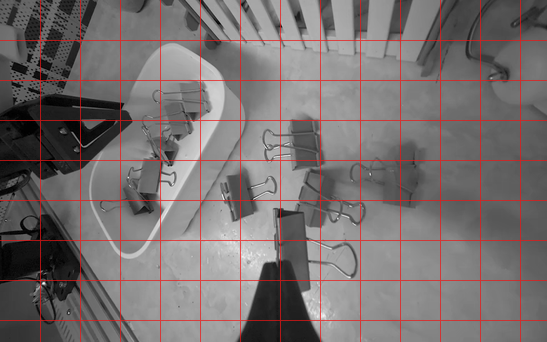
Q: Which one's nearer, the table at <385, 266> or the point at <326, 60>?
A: The table at <385, 266>.
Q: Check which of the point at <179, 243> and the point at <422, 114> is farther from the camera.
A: The point at <179, 243>.
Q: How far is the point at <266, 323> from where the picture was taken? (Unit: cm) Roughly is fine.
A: 6 cm.
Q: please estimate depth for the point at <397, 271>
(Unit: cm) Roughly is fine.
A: 18 cm.
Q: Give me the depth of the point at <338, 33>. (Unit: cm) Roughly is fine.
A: 20 cm.
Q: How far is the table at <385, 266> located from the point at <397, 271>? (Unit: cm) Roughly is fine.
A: 1 cm.
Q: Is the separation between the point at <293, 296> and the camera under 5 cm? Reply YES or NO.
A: NO.
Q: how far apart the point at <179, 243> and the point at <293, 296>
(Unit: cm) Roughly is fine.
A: 27 cm.
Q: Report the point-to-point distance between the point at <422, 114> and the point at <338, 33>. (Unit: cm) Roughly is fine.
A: 11 cm.
